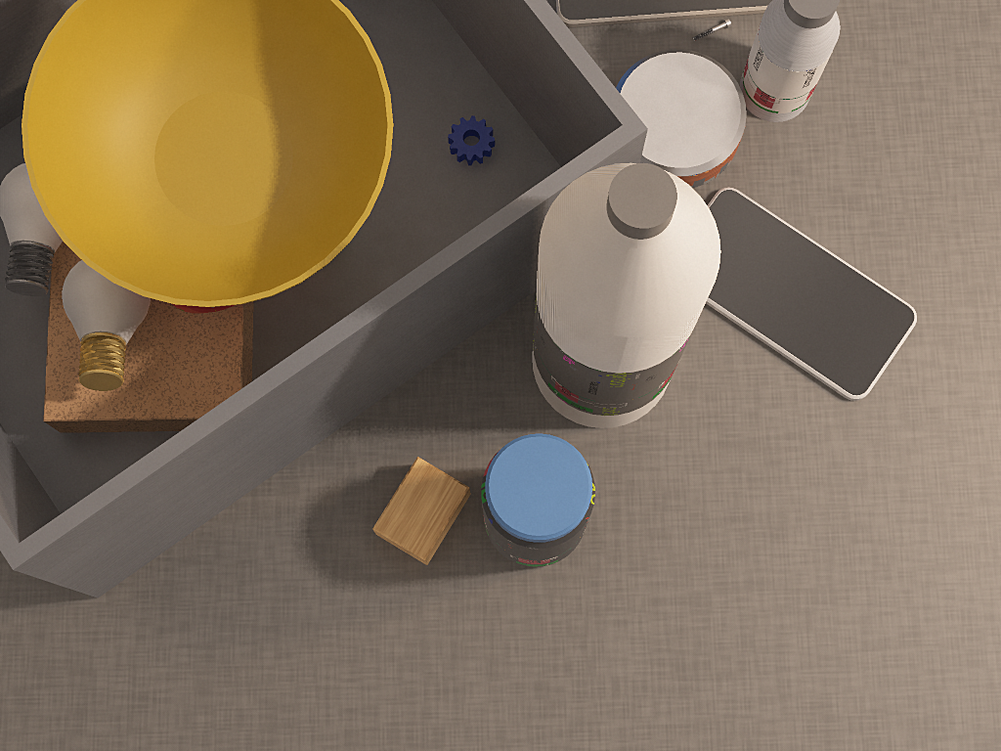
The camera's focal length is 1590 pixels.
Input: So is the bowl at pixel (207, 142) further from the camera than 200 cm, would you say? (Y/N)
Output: N
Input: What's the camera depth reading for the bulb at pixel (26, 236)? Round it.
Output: 94 cm, roughly.
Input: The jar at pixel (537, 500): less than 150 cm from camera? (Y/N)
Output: Y
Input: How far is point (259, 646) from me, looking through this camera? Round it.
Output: Around 96 cm.
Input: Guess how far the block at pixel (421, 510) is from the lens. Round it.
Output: Estimated at 95 cm.
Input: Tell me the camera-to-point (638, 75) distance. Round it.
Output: Close to 100 cm.
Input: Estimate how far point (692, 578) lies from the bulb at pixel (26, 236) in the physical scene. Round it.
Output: Roughly 45 cm in a straight line.
